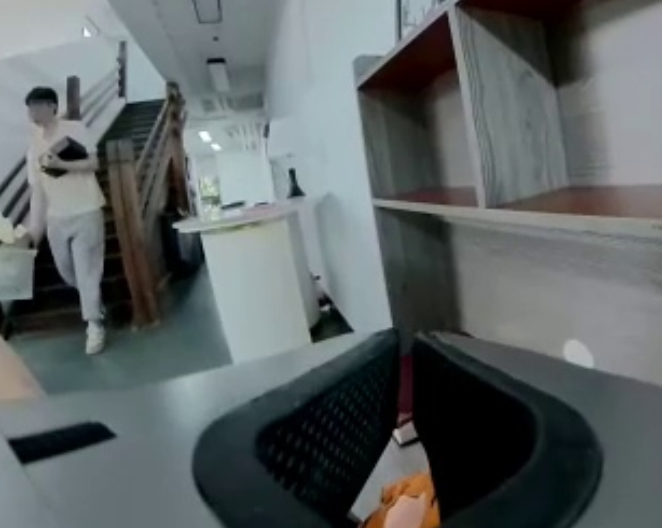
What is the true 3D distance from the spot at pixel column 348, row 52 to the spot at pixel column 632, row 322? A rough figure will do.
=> 1.0 m
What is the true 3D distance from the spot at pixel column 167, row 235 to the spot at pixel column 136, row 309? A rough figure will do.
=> 1.3 m
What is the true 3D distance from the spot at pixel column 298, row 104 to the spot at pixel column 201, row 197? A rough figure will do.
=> 2.5 m
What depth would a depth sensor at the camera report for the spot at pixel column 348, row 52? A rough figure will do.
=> 0.9 m
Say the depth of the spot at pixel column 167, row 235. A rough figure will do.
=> 3.4 m
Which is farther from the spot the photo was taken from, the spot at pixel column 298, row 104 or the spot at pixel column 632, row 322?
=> The spot at pixel column 298, row 104
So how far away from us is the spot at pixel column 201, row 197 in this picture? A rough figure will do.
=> 4.0 m
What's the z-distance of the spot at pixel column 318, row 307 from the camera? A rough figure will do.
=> 2.0 m
